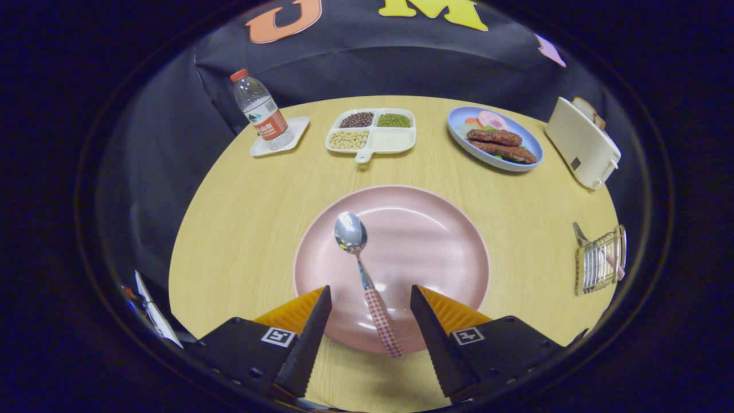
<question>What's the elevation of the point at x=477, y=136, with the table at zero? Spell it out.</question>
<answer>Thirty-eight millimetres</answer>
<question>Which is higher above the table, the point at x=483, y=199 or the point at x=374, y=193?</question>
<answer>The point at x=374, y=193</answer>
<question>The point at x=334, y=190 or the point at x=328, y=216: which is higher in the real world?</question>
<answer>The point at x=328, y=216</answer>
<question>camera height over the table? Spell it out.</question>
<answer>Two hundred fourteen millimetres</answer>
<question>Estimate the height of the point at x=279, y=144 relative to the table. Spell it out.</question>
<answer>Fifteen millimetres</answer>
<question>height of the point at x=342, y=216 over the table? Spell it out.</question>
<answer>Eighteen millimetres</answer>
